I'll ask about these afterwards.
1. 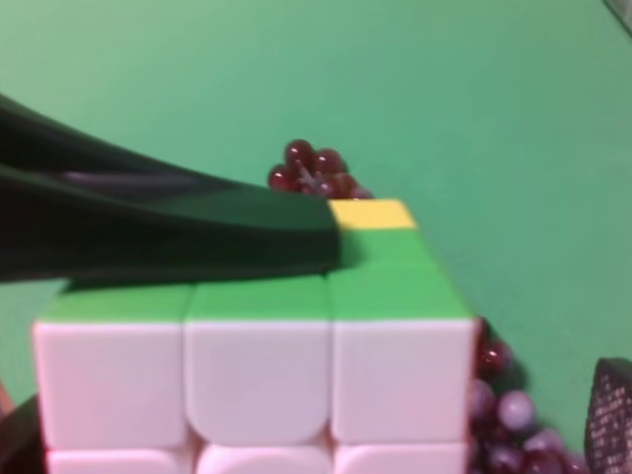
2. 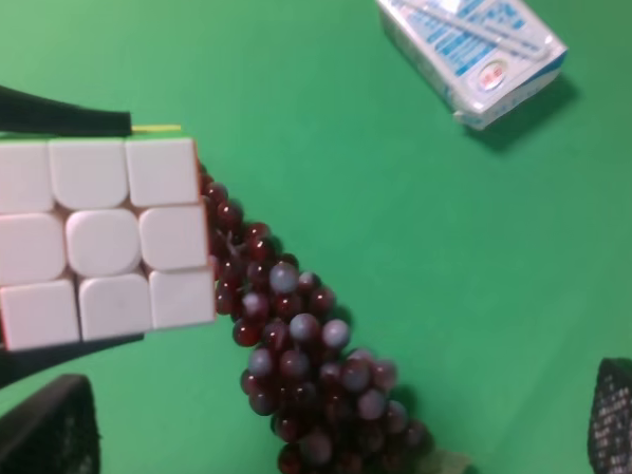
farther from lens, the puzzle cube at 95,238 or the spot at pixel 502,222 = spot at pixel 502,222
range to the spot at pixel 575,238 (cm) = 40.4
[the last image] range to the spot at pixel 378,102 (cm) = 44.7
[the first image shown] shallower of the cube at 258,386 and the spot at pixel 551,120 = cube at 258,386
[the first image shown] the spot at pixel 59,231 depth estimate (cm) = 8.5
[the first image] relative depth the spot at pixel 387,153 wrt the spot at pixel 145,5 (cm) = -7.1
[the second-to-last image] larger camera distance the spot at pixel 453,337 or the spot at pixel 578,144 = spot at pixel 578,144
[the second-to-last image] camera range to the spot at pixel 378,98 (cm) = 37.4
